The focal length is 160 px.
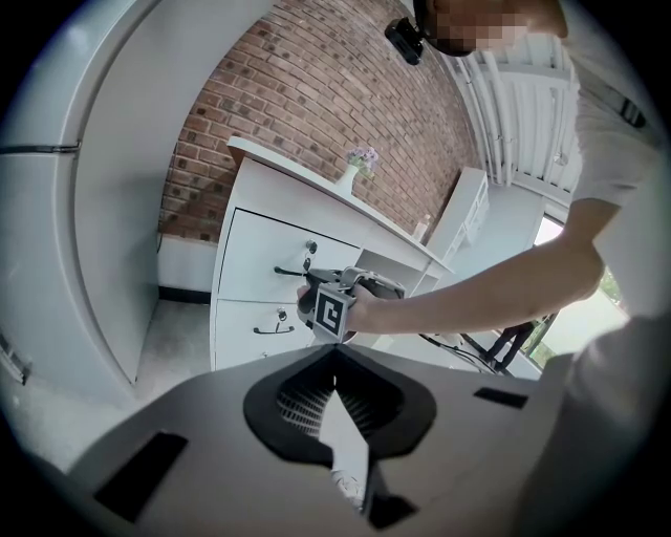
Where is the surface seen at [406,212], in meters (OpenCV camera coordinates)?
(0.611, -0.487, 1.258)

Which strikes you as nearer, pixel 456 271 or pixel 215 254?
pixel 215 254

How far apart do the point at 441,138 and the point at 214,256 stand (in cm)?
193.5

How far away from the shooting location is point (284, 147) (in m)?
0.61

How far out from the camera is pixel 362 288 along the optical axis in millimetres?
221

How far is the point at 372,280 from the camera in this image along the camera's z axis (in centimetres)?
24.4

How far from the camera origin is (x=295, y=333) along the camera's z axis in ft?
1.47

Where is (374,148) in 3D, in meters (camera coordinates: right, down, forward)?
(0.242, -0.738, 0.820)

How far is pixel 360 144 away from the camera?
764mm

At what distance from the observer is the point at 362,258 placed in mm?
1066

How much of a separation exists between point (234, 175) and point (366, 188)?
0.75 m

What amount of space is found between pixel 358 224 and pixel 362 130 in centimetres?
77.5

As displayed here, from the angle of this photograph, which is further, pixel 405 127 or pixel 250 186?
pixel 405 127

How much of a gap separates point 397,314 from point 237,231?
270 millimetres

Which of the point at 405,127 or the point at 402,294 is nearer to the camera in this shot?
the point at 402,294

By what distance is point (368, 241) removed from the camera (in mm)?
421

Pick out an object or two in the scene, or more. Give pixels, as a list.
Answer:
- brick wall [316,95]

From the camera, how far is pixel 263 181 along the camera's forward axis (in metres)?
0.22
